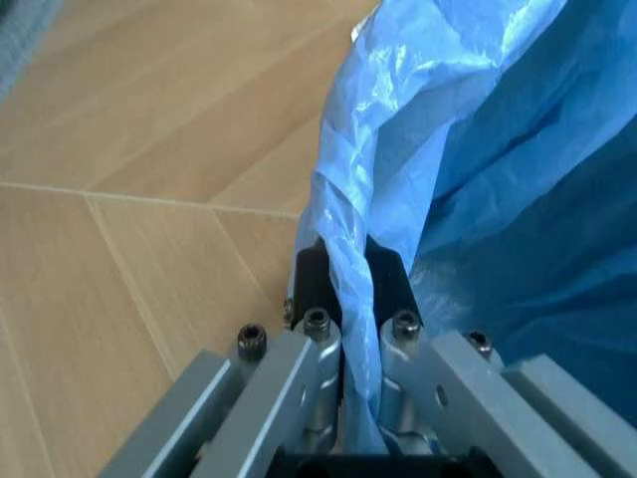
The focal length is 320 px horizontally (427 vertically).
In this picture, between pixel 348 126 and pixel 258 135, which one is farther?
pixel 258 135

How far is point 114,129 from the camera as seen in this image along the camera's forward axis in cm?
56.6

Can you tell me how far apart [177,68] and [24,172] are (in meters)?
0.289

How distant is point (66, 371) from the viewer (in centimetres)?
41.4

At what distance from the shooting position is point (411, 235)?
0.492 ft

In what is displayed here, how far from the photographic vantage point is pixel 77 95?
593 mm

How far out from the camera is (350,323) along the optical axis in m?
0.095

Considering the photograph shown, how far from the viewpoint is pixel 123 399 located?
1.328ft

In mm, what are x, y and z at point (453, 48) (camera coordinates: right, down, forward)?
(48, -50, 111)

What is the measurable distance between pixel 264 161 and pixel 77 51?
0.439 m

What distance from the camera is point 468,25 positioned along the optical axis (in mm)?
113

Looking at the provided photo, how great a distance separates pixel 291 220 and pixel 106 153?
333 mm

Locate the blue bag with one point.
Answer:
(478, 178)

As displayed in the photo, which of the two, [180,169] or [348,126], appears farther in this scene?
[180,169]

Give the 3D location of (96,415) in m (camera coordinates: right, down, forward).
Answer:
(-0.275, 0.164, 0.397)

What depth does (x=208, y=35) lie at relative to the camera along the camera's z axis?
2.205ft

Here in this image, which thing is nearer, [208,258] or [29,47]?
[208,258]

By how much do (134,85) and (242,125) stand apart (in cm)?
22.4
